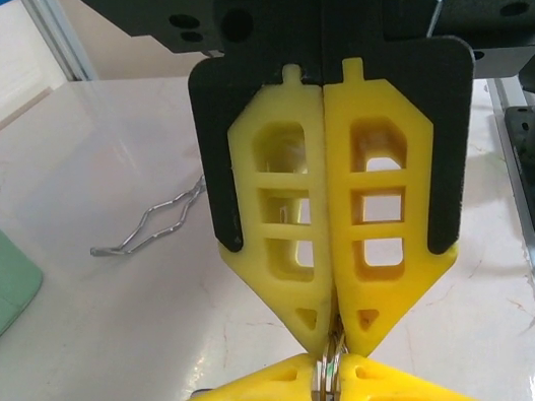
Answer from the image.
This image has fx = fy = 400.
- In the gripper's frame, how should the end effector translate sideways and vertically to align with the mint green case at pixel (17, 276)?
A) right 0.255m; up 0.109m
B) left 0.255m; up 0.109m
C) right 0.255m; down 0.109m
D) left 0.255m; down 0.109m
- D) left 0.255m; down 0.109m
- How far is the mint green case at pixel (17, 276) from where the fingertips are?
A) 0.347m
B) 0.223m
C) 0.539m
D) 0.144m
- A) 0.347m
